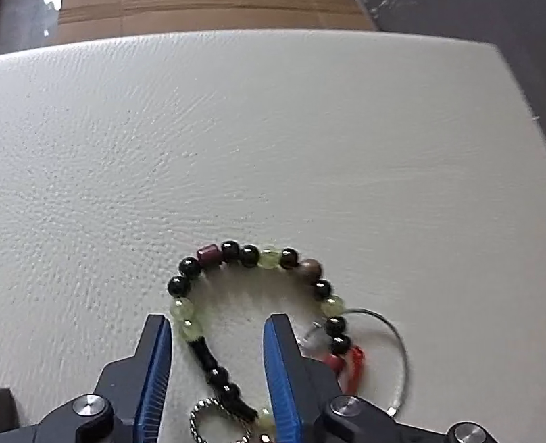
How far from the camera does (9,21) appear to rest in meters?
0.617

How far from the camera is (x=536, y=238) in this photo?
0.187 m

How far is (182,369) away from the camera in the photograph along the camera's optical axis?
0.127 m

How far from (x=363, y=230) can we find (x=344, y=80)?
7.3 centimetres

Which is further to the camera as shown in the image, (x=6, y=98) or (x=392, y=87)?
(x=392, y=87)

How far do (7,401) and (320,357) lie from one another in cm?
10.6

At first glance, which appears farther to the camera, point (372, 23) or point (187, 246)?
point (372, 23)

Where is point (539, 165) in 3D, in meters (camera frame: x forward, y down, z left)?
(0.206, -0.032, -0.157)

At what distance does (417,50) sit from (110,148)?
169 mm

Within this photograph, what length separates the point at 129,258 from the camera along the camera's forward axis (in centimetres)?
13.3

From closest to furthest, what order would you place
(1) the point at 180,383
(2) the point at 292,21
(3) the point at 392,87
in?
(1) the point at 180,383, (3) the point at 392,87, (2) the point at 292,21

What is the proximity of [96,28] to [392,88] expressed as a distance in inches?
26.37

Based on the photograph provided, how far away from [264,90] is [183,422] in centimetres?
13.3

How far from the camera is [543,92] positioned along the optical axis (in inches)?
19.73

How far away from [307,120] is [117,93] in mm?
79

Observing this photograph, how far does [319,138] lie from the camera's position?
0.170 metres

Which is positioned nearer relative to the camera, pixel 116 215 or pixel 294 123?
pixel 116 215

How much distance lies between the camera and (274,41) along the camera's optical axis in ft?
0.599

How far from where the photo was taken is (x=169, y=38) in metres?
0.168

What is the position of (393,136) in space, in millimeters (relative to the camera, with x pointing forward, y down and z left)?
(181, -38, -55)

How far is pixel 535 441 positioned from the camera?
15.1cm

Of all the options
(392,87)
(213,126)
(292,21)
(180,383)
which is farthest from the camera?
(292,21)

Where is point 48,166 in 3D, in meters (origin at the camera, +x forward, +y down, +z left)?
(0.135, -0.020, 0.081)
